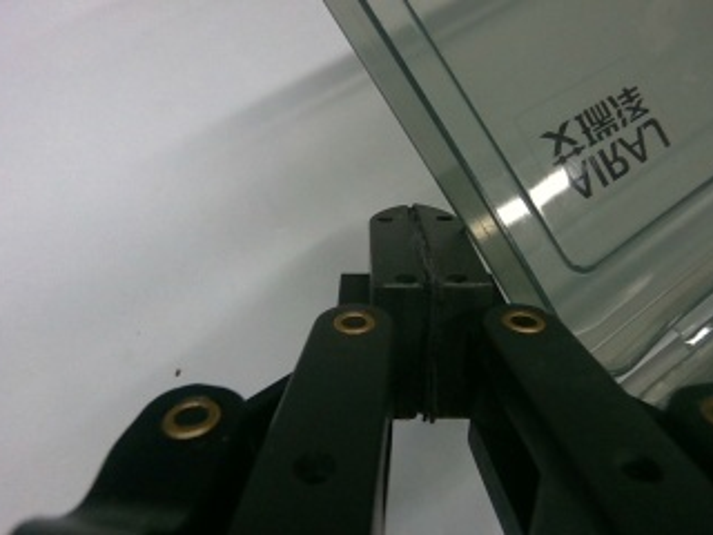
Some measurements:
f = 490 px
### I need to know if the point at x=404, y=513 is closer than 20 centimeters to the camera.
Yes

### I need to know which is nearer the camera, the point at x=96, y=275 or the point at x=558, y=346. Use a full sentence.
Between the point at x=96, y=275 and the point at x=558, y=346, the lens is nearest to the point at x=558, y=346.

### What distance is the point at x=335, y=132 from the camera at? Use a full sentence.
The distance from the camera to the point at x=335, y=132 is 13.6 centimeters.

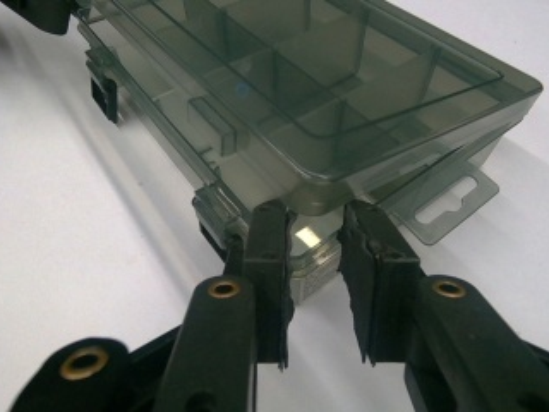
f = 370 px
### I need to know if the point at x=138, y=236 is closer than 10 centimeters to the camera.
No

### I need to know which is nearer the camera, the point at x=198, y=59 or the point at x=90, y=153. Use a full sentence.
Between the point at x=198, y=59 and the point at x=90, y=153, the lens is nearest to the point at x=198, y=59.

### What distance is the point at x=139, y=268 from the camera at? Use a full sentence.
The distance from the camera to the point at x=139, y=268 is 15.7 centimeters.

